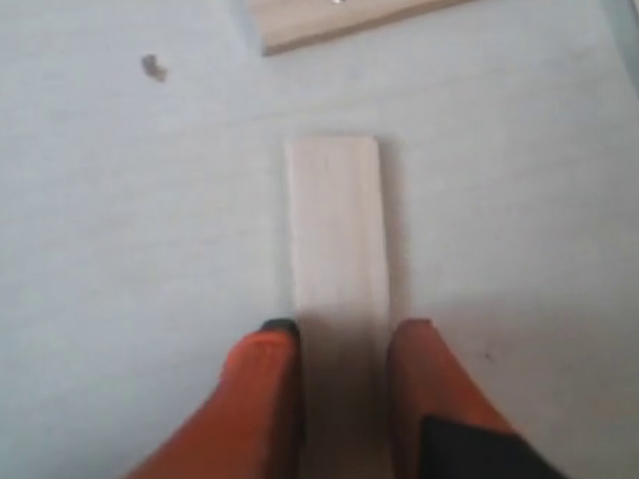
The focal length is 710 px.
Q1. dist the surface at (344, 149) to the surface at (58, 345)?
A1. 5.7 cm

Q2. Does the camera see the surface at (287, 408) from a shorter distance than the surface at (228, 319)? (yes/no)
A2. yes

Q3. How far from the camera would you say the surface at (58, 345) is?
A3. 12.0 cm

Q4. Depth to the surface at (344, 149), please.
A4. 12.4 cm

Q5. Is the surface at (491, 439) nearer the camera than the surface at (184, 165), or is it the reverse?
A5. the surface at (491, 439)

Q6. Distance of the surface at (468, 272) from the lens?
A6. 13.4 cm

